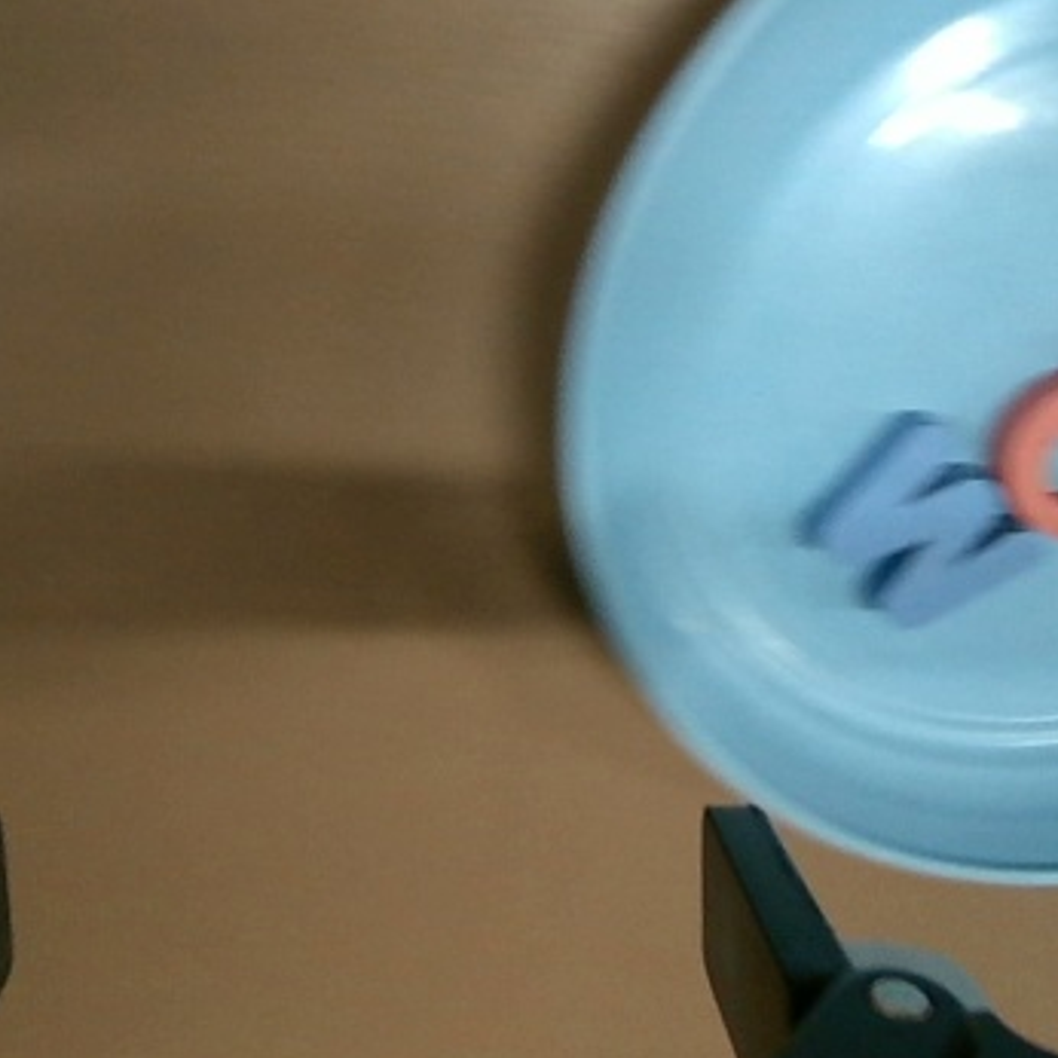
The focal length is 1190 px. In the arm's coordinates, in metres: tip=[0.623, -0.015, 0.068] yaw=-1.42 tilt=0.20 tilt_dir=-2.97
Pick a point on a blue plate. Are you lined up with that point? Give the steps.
Blue plate: at (900, 181)
Spot straight below the gripper: (373, 588)
Gap right in the image ≈ 0.094 m
Gap up in the image ≈ 0.078 m
Image right, in the arm's axes = (cos(yaw), sin(yaw)) = (cos(-1.42), sin(-1.42)) = (0.150, -0.989)
Image up, in the arm's axes = (-sin(yaw), cos(yaw)) = (0.989, 0.150)
Move = gap right × image right + gap up × image up = 0.094 × (0.150, -0.989) + 0.078 × (0.989, 0.150) = (0.091, -0.081) m
New position = tip + move = (0.623, -0.015) + (0.091, -0.081) = (0.714, -0.096) m
Distance to move = √(0.091² + (-0.081)²) = 0.122 m
Lined up (within 0.02 m)? 0.122 ≥ 0.02, so no
